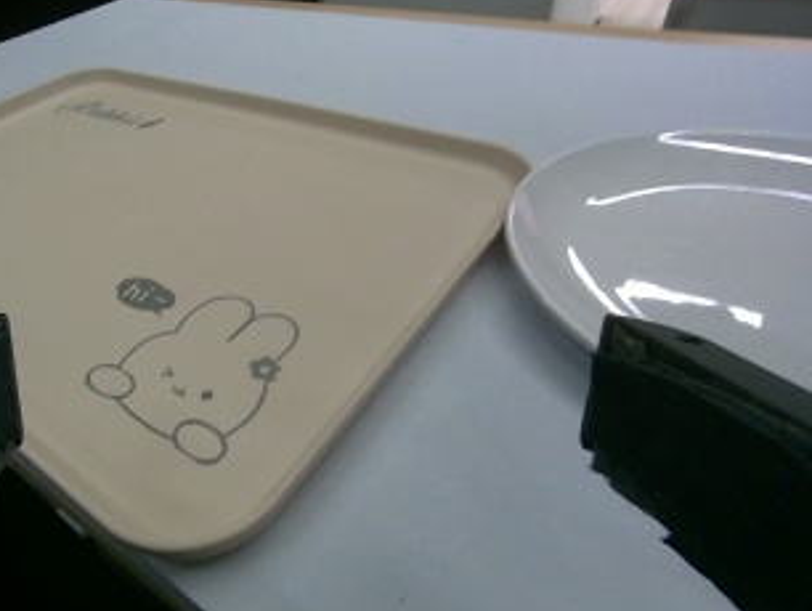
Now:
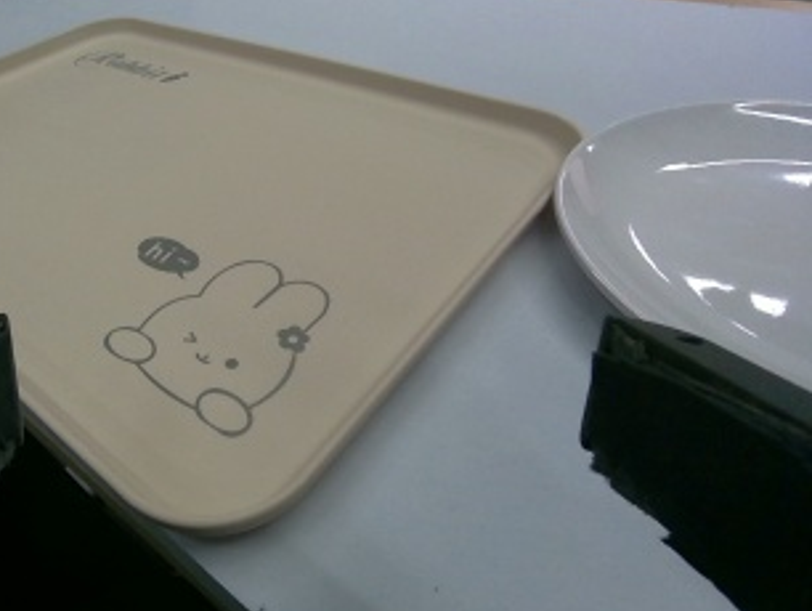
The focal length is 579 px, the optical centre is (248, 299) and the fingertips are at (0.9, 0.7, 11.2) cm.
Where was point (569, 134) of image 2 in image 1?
[519, 166]
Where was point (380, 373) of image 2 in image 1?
[347, 398]
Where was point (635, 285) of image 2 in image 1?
[577, 305]
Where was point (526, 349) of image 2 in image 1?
[484, 369]
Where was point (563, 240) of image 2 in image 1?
[514, 266]
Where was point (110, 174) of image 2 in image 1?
[89, 218]
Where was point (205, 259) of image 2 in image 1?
[181, 296]
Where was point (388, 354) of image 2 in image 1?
[354, 380]
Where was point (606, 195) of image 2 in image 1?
[550, 222]
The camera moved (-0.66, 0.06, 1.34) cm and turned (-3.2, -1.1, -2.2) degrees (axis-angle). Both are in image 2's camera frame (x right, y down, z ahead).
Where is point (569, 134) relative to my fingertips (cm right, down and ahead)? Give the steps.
In image 1: (519, 166)
Lens distortion: small
With the camera's turn undone = (519, 166) rotated by (3.2, 1.1, 2.2) degrees = (542, 141)
Shift in x = 542 - 569 = -27 px
Pixels from centre = 542 - 248 = 294 px
Depth = (focal length * move right - pixels from centre * move ahead) / shift = (579 * (-0.66) - 294 * 1.34) / (-27) = (-382.14 - 393.96) / (-27) = -776.1 / (-27) = 28.7 cm
Right of the camera: about 16.1 cm
Down from the camera: about -8.3 cm
From the fingertips = (right, down, depth) - fingertips = (16.1, -8.3, 28.7) - (0.9, 0.7, 11.2) = (15.2, -9.0, 17.5) cm
Would closing now pinch that exact spot? no
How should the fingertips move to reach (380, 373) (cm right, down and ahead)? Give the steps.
In image 1: (347, 398)
Lens distortion: small
With the camera's turn undone = (347, 398) rotated by (3.2, 1.1, 2.2) degrees = (354, 369)
Shift in x = 354 - 380 = -26 px
Pixels from centre = 354 - 248 = 106 px
Depth = (focal length * move right - pixels from centre * move ahead) / shift = (579 * (-0.66) - 106 * 1.34) / (-26) = (-382.14 - 142.04) / (-26) = -524.18 / (-26) = 20.2 cm
Right of the camera = (x - centre x) * depth / focal length = (380 - 248) * 20.2 / 579 = 4.6 cm
Down from the camera = (y - centre y) * depth / focal length = (373 - 299) * 20.2 / 579 = 2.6 cm
From the fingertips = (right, down, depth) - fingertips = (4.6, 2.6, 20.2) - (0.9, 0.7, 11.2) = (3.7, 1.9, 9.0) cm
Would closing now pinch that exact spot? no
